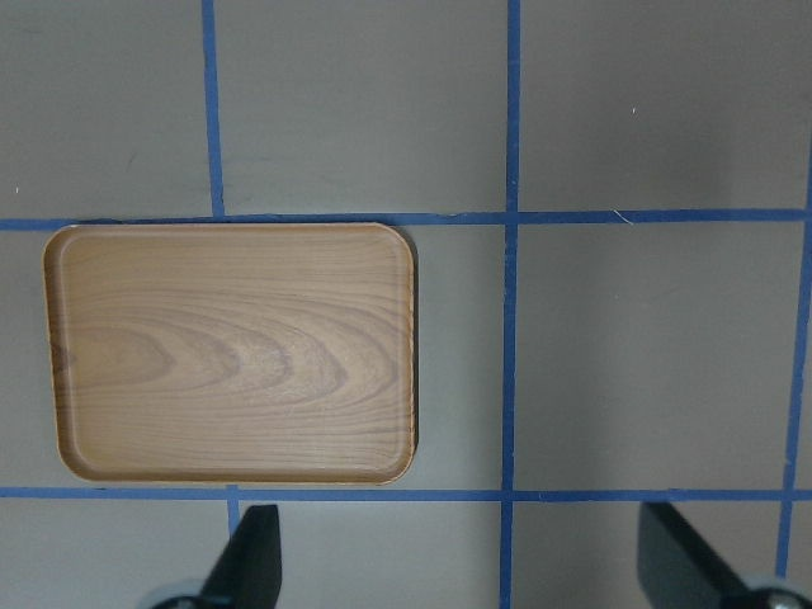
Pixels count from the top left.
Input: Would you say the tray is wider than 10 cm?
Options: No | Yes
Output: Yes
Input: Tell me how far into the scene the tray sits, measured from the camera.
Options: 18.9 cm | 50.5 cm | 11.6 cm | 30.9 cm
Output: 50.5 cm
